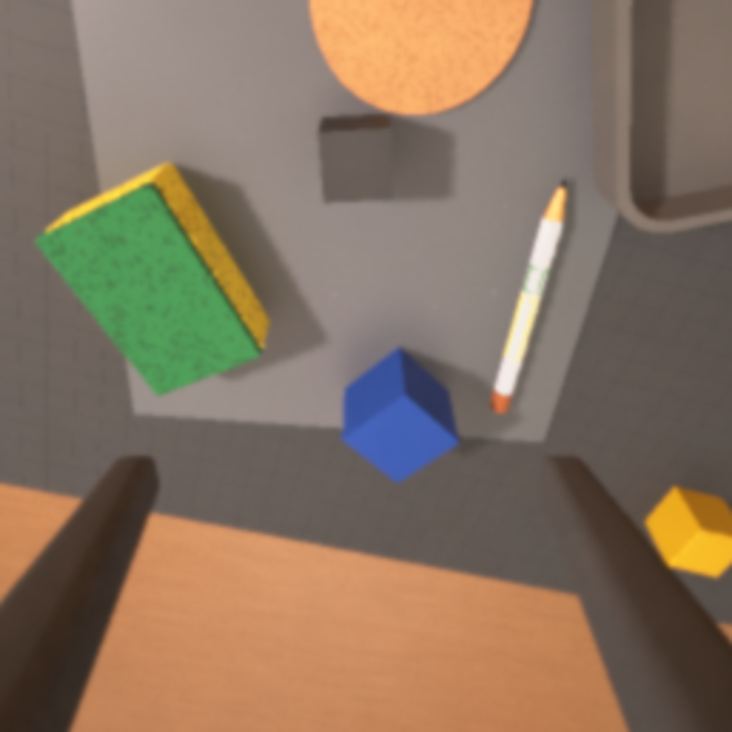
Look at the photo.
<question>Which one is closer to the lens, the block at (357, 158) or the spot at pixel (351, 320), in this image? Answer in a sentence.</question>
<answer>From the camera's viewpoint, the closer of the block at (357, 158) and the spot at pixel (351, 320) is the block at (357, 158).</answer>
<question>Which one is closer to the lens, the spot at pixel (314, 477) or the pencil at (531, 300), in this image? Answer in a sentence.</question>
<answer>From the camera's viewpoint, the closer of the spot at pixel (314, 477) and the pencil at (531, 300) is the pencil at (531, 300).</answer>
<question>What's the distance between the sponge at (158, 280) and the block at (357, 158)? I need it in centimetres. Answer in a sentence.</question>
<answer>The 3D distance between the sponge at (158, 280) and the block at (357, 158) comes to 11.4 centimeters.</answer>
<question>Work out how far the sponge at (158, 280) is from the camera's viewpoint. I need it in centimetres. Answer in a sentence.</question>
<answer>From the lens, the sponge at (158, 280) is about 27.8 centimeters away.</answer>
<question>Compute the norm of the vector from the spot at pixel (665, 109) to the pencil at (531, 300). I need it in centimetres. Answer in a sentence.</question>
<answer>The direct distance between the spot at pixel (665, 109) and the pencil at (531, 300) works out to 11.0 centimeters.</answer>
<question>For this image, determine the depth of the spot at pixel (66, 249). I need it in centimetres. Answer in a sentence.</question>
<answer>The range from the camera to the spot at pixel (66, 249) is 26.7 centimeters.</answer>
